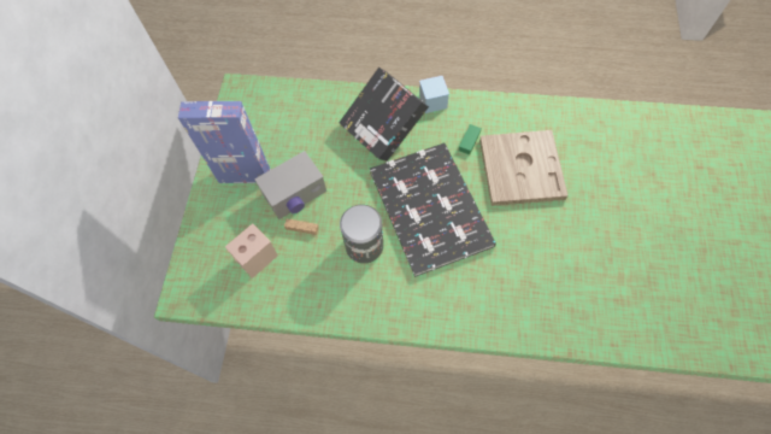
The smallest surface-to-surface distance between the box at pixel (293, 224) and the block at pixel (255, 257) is 4.5 cm.
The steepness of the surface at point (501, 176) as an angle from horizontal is 0°.
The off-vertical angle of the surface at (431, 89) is 89°.
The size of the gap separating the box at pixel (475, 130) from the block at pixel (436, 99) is 6.8 cm.
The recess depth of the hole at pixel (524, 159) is 1.1 cm.
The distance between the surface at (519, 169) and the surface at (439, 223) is 20.2 cm.
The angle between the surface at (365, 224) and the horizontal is 0°.
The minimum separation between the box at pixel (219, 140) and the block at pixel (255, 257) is 12.3 cm.
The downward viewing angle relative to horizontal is 65°.
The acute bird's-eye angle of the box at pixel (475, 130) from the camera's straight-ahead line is 29°.
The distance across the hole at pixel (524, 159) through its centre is 3.6 cm.
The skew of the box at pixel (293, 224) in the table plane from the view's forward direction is 75°.
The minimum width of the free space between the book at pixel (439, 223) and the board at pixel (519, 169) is 3.0 cm.
